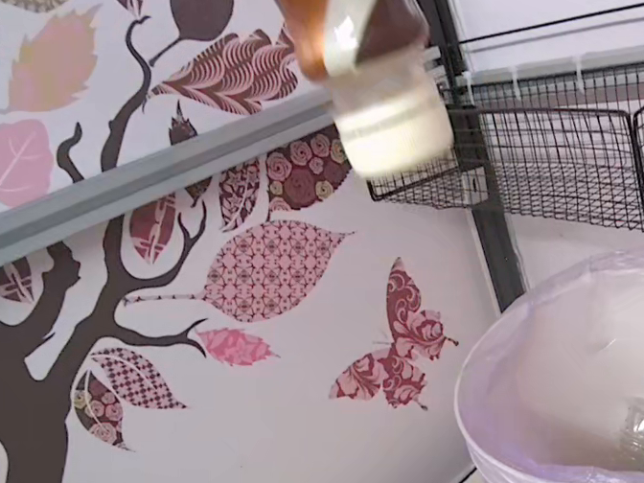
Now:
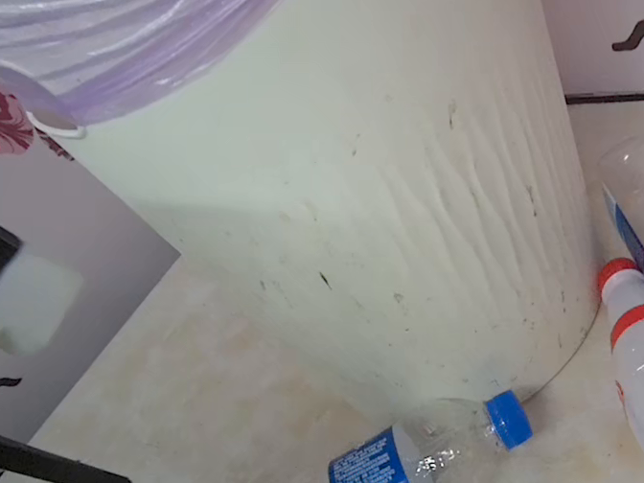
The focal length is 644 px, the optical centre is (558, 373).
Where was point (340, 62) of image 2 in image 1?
out of view
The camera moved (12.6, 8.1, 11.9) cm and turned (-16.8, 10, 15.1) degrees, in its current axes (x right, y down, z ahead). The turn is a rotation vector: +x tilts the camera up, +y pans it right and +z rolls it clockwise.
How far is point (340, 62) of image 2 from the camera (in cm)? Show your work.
Match in image 1: out of view, so can't triangulate
Depth by eye ≈ 23.9 cm
